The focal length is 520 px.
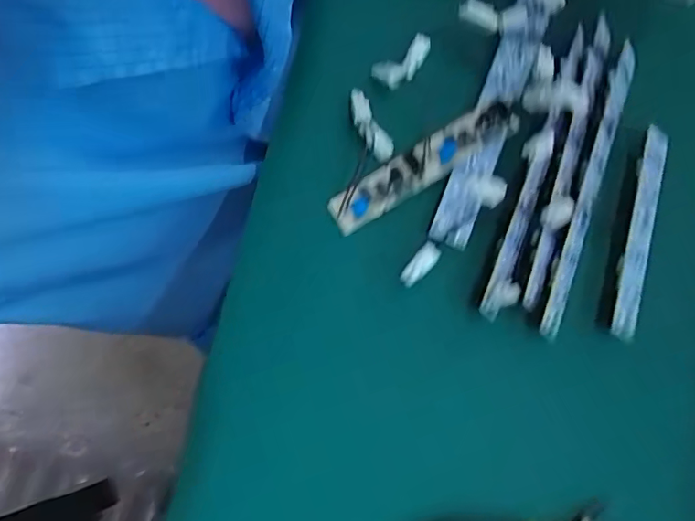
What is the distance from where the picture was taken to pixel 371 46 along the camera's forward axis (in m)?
0.381

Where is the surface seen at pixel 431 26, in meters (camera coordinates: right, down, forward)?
(0.057, -0.162, 0.363)

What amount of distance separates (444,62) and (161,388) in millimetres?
921

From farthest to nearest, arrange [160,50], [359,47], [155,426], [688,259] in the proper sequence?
[155,426] → [688,259] → [359,47] → [160,50]

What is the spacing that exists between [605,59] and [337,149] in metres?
0.192

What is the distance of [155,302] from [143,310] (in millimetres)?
13

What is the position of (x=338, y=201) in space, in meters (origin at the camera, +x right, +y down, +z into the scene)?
(-0.006, -0.039, 0.343)

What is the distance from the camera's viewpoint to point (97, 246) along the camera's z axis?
1.056 ft

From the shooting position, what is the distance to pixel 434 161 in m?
0.338

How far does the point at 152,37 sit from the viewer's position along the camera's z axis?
0.739 ft

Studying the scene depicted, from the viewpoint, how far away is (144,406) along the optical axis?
1.022m

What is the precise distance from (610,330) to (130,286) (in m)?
0.342

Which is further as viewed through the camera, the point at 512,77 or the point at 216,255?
the point at 216,255

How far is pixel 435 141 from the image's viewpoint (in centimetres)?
34.2

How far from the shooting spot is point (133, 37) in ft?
0.713

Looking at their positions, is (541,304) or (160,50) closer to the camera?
(160,50)

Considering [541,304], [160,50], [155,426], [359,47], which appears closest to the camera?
[160,50]

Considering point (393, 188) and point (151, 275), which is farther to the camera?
point (151, 275)

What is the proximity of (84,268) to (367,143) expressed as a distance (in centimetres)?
20.2

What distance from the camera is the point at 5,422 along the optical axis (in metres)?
0.758

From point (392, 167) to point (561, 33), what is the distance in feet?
0.471

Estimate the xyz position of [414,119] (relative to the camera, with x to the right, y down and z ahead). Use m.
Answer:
(0.044, -0.094, 0.349)

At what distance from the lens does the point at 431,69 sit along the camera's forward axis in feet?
1.172
